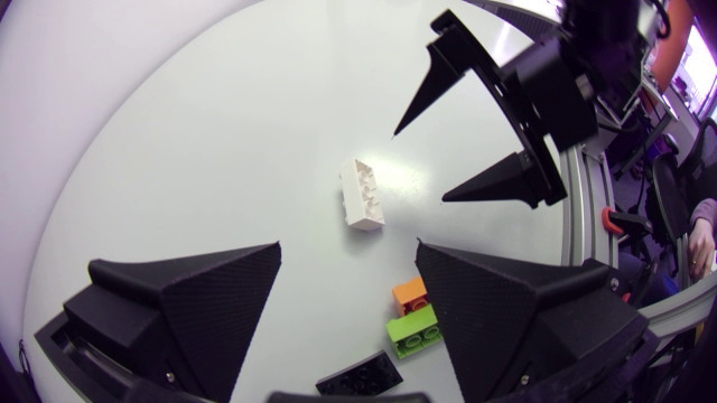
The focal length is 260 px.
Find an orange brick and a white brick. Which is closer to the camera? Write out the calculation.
Orange brick: pixel (411, 296), depth ≈ 17.6 cm
White brick: pixel (364, 194), depth ≈ 23.0 cm
Depths: 17.6 < 23.0
Closer: orange brick
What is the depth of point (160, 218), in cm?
25.3
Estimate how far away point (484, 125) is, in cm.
30.3
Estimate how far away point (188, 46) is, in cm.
50.4
